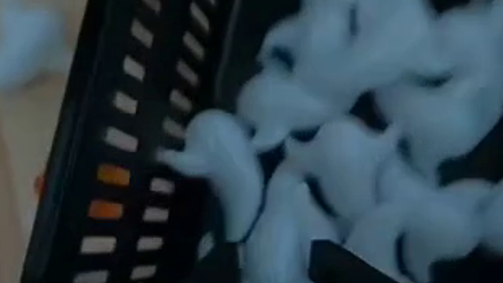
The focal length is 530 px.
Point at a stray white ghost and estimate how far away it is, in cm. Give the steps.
Location: (31, 50)
Edges: (3, 90), (35, 6)
Apparent size = √((35 - 3)² + (90 - 6)²) = 90 px
Physical size ≈ 2.5 cm
Depth = focal length × physical size / apparent size = 530 × 2.5 / 90 = 14.7 cm
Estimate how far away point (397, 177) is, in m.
0.122
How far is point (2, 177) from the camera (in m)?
0.148
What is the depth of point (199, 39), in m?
0.125
